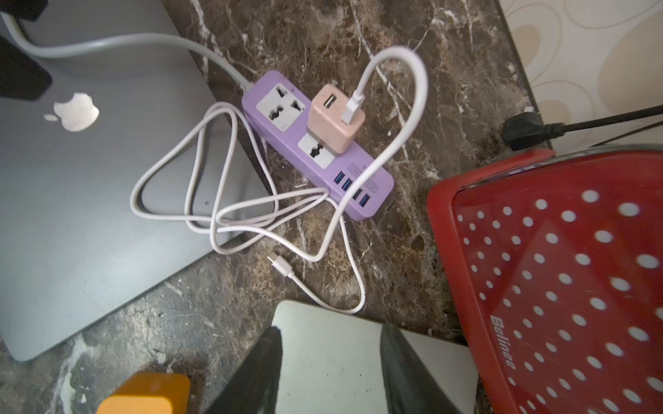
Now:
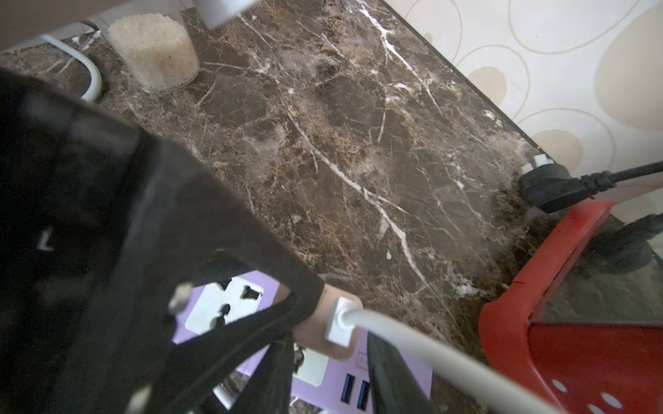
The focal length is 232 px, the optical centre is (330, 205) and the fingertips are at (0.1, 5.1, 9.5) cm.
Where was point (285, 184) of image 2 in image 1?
[333, 55]
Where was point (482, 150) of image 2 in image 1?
[490, 92]
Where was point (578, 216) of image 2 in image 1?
[530, 153]
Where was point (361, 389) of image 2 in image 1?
[346, 181]
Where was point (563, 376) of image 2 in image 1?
[465, 212]
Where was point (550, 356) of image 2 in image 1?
[464, 203]
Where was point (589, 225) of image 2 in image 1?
[533, 158]
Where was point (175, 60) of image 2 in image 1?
out of view
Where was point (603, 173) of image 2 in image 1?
[559, 124]
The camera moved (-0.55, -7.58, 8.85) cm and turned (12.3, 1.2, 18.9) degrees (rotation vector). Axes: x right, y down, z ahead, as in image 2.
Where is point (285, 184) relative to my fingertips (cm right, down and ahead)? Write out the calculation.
Match in image 1: (333, 55)
Lens distortion: small, but non-square pixels can throw off triangulation
Depth ≈ 20.8 cm
Right of the camera ≈ -4.0 cm
Down from the camera ≈ -1.7 cm
From the fingertips = (right, down, depth) − fingertips = (-4.0, -1.7, 20.8) − (0.1, 5.1, 9.5) = (-4.1, -6.8, 11.3) cm
If I closed now, would that point be between the fingertips? no
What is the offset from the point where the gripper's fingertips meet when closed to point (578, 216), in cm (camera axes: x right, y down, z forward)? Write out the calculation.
Match in image 1: (530, 153)
Lens distortion: small
Corrected for the turn = (530, 153) rotated by (-12.3, -1.2, -18.9) degrees = (494, 147)
Shift in x = 494 − 578 = -84 px
Pixels from centre = 494 − 330 = 164 px
Depth = (focal length × move right − pixels from centre × move ahead) ÷ shift = (232 × (-0.55) − 164 × 8.85) ÷ (-84) = (-127.6 − 1451.4) ÷ (-84) = -1579 ÷ (-84) = 18.8 cm
Right of the camera = (x − centre x) × depth ÷ focal length = (578 − 330) × 18.8 ÷ 232 = 20.1 cm
Down from the camera = (y − centre y) × depth ÷ focal length = (216 − 205) × 18.8 ÷ 232 = 0.9 cm
From the fingertips = (right, down, depth) − fingertips = (20.1, 0.9, 18.8) − (0.1, 5.1, 9.5) = (20.0, -4.2, 9.3) cm
If I closed now, would that point be between the fingertips? no
